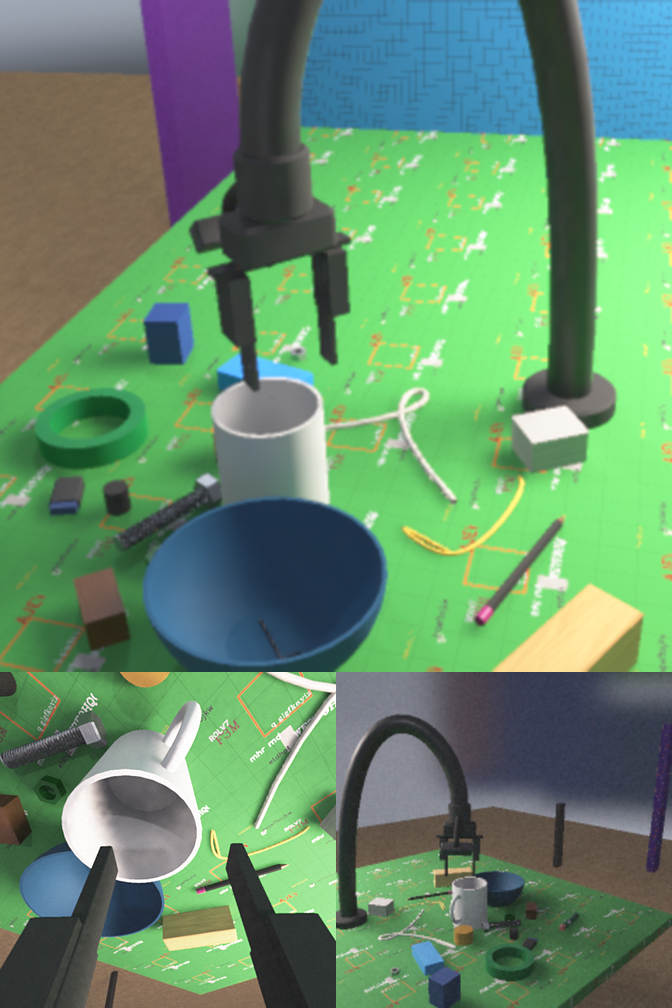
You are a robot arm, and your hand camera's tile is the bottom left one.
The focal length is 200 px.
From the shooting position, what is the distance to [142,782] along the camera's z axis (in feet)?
0.72

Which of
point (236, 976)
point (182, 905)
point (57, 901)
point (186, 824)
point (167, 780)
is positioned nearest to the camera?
point (167, 780)

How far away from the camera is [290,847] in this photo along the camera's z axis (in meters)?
0.28

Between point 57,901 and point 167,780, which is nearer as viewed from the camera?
point 167,780

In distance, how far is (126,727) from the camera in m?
0.19

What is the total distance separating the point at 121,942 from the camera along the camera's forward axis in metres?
0.45

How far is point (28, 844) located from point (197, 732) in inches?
10.09

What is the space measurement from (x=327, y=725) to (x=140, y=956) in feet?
1.77

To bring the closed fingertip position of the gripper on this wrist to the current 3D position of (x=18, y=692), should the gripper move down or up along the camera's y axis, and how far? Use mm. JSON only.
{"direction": "up", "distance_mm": 135}

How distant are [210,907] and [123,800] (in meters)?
0.25

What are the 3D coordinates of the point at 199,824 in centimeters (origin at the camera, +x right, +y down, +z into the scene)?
(2.0, -1.0, 12.6)

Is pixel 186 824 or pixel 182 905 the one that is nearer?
pixel 186 824

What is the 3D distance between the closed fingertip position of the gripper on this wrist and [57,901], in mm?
245

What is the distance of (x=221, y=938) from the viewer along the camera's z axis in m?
0.35

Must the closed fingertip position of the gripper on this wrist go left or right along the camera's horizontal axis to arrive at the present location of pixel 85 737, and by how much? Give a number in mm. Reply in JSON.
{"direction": "left", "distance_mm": 72}

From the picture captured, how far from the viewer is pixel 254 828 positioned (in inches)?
10.37

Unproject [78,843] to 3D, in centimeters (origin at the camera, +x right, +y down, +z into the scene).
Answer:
(-6.3, 0.2, 14.3)

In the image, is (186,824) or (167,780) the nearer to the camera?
(167,780)

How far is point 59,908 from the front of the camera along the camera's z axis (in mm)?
286

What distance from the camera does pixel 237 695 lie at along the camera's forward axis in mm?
176

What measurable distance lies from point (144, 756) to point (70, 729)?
0.10 metres

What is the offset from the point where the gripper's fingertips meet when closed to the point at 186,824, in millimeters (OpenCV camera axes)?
(14, -23, 58)

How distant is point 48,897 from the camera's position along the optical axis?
27.5 centimetres

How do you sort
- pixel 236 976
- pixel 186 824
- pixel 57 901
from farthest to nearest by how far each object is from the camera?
pixel 236 976
pixel 57 901
pixel 186 824

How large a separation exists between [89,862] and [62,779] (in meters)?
0.12

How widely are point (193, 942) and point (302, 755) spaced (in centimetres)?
31.5

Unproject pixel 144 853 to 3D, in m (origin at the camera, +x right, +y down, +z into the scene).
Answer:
(-0.021, 0.012, 0.182)
